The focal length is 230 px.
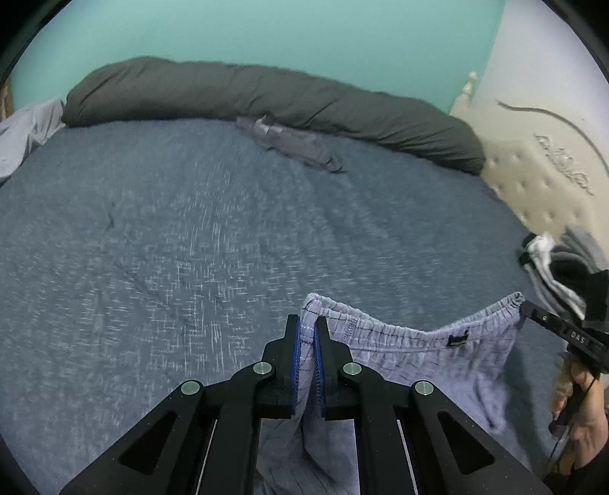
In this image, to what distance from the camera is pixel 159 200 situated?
31.4 cm

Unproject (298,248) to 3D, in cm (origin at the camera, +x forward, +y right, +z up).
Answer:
(32.6, -1.0, 1.6)

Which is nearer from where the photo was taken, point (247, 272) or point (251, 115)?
point (247, 272)

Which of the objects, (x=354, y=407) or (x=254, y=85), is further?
(x=254, y=85)

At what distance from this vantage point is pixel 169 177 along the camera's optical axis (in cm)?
36.0

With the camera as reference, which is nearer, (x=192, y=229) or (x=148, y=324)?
(x=148, y=324)

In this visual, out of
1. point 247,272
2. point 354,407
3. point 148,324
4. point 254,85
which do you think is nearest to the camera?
point 354,407

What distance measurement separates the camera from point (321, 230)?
0.365m

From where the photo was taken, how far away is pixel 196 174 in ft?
1.256

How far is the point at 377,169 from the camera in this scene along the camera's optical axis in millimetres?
617

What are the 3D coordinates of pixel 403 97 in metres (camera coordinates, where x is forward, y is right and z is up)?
(0.784, 0.425, 0.709)

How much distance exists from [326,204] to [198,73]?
24.67 inches

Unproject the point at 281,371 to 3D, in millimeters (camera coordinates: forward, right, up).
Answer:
(80, -9, -41)

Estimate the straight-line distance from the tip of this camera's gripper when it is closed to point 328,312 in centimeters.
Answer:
1.4

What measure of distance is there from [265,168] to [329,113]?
15.30 inches

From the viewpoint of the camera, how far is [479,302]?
1.178 ft

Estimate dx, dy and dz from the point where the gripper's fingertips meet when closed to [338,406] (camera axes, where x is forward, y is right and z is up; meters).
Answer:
(-0.068, 0.010, -0.011)

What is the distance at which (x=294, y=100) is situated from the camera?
24.30 inches

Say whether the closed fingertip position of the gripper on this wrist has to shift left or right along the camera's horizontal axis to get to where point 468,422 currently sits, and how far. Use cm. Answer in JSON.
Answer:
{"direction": "right", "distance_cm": 4.8}

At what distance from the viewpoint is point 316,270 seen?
1.008 feet

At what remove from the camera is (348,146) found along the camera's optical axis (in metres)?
0.680

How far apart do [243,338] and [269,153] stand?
43.8cm

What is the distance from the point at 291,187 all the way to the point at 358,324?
349 millimetres

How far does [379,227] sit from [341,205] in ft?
0.272

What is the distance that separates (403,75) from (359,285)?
115.5 cm

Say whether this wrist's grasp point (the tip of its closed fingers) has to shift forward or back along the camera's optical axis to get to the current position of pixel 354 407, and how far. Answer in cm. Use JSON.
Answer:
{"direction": "back", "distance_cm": 6.8}

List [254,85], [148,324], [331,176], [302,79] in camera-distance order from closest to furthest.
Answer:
[148,324]
[331,176]
[254,85]
[302,79]
